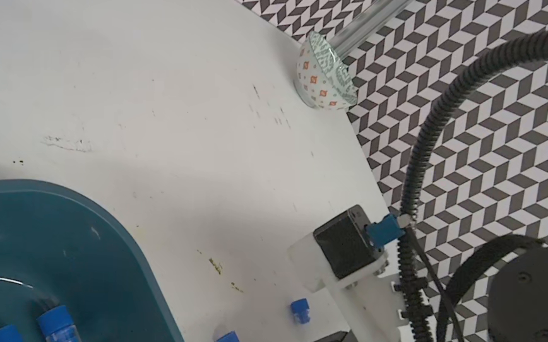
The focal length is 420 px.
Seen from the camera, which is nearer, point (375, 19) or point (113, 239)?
point (113, 239)

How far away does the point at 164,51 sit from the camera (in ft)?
1.44

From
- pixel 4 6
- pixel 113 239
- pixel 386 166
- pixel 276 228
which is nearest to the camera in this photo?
pixel 113 239

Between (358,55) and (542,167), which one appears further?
(358,55)

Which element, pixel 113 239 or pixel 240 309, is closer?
pixel 113 239

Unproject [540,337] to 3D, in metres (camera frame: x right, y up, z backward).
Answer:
(0.106, -0.065, -0.187)

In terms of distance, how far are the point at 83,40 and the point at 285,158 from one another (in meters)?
0.28

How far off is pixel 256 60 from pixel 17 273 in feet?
1.57

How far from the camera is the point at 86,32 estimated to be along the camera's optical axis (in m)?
0.35

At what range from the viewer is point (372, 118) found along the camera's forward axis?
2.828ft

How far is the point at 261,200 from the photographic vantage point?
0.45 meters

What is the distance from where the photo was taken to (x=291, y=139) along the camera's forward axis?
0.59m

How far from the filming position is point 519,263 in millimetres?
208

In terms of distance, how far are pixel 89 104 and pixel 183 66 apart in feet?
0.51

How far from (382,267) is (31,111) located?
0.24m

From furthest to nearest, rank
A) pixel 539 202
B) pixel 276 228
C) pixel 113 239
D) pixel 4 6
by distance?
pixel 539 202, pixel 276 228, pixel 4 6, pixel 113 239

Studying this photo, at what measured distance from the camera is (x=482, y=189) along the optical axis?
761mm

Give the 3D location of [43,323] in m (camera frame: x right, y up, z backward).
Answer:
(-0.120, -0.075, -0.196)

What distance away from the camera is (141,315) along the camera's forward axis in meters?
0.19

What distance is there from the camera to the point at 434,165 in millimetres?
802

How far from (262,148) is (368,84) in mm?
429

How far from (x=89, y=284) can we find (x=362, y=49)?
0.78m

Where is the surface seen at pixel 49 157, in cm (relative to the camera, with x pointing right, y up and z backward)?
(-14.7, 0.8, -25.9)
